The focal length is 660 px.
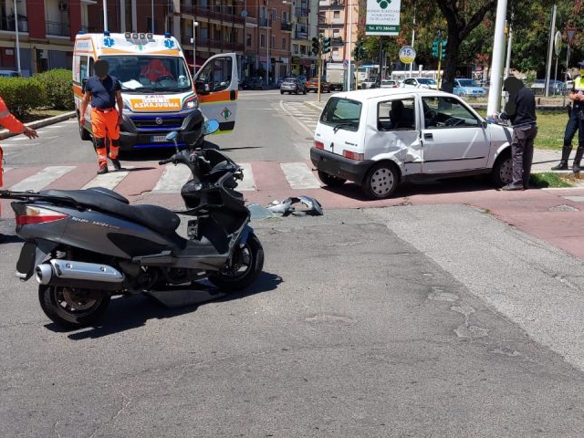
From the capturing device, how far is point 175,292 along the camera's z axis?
5506 mm

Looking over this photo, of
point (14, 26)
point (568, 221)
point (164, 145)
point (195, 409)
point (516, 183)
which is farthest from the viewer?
point (14, 26)

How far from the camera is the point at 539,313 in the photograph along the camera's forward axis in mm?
5536

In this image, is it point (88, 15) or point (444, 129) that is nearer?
point (444, 129)

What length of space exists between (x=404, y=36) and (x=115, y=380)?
47.8 metres

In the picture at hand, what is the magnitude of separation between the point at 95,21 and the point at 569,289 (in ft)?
194

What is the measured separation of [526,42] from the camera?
5784cm

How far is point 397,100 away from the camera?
10070mm

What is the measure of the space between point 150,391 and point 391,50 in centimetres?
6063

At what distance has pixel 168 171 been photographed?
12763mm

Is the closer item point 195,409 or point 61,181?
point 195,409

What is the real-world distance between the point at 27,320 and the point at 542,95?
1915 inches

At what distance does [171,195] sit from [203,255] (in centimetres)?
508

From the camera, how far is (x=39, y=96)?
2405 centimetres

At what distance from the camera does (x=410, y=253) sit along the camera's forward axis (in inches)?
289

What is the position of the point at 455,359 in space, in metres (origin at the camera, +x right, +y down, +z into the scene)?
(1.14, 0.98, 4.56)

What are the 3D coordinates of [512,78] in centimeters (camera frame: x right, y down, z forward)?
(356, -228, 1062)

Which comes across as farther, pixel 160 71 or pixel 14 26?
pixel 14 26

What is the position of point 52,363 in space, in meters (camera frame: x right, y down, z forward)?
(-1.62, 0.98, 4.51)

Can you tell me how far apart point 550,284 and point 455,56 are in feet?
52.3

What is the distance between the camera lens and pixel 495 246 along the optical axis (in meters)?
7.62

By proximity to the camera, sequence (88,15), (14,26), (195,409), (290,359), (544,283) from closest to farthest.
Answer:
(195,409), (290,359), (544,283), (14,26), (88,15)

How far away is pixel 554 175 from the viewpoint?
38.3 feet
